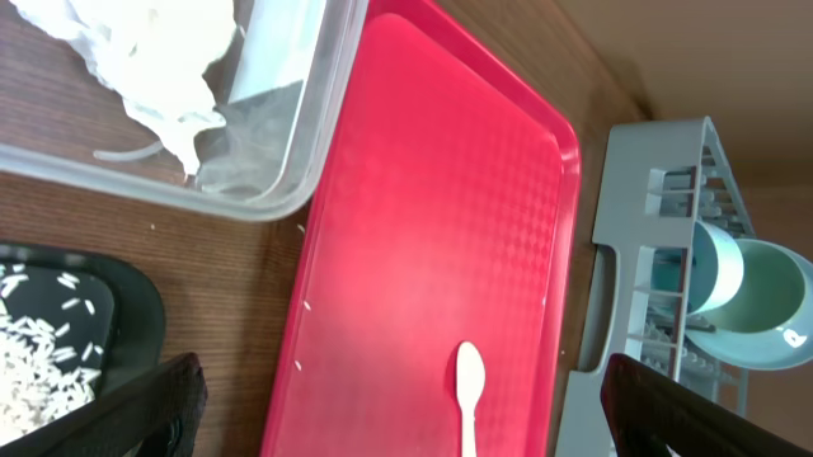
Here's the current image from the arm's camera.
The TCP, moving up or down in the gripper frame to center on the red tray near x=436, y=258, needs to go 3.2 inches down.
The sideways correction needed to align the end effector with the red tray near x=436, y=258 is 0.9 inches right.
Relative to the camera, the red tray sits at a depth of 12.0 inches.
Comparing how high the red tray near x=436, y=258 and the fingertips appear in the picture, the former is higher.
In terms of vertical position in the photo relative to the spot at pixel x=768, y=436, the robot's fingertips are further up.
